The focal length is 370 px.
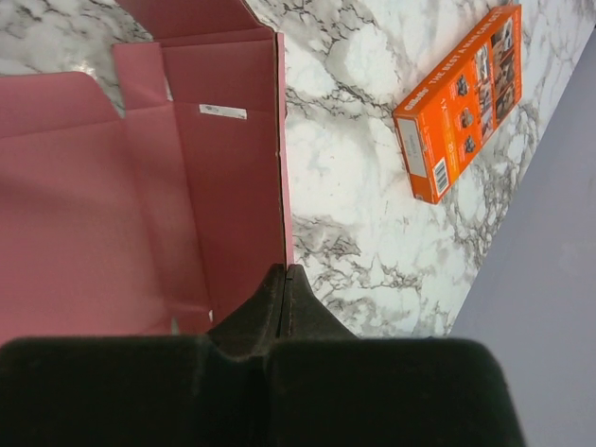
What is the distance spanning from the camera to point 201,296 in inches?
8.82

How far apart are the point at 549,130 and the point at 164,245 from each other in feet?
2.03

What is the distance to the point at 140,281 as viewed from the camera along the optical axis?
199 mm

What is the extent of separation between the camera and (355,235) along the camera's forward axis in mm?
316

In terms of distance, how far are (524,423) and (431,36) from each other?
491 mm

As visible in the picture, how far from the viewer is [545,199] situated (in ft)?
1.80

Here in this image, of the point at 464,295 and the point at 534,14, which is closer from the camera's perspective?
the point at 534,14

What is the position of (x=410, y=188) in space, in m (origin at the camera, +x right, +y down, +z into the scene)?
(0.106, -0.033, 0.350)

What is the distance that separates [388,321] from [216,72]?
12.95 inches

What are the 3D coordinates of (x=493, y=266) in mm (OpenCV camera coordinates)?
(300, 65, 562)

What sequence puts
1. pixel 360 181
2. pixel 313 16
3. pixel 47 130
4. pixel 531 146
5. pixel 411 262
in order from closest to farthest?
pixel 47 130 < pixel 313 16 < pixel 360 181 < pixel 411 262 < pixel 531 146

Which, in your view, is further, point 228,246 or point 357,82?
point 357,82

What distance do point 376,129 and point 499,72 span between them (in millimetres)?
152

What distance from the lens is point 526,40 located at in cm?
41.6

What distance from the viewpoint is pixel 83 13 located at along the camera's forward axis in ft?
0.50

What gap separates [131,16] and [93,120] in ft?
0.16

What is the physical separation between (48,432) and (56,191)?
15.9 cm

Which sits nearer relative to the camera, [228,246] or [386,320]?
[228,246]

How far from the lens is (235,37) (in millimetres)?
137

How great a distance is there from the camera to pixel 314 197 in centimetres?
27.0

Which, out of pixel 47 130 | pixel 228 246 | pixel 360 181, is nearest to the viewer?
pixel 47 130

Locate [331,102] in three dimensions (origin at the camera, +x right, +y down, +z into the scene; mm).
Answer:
(23, -83, 253)

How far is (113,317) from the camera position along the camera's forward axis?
0.640 feet
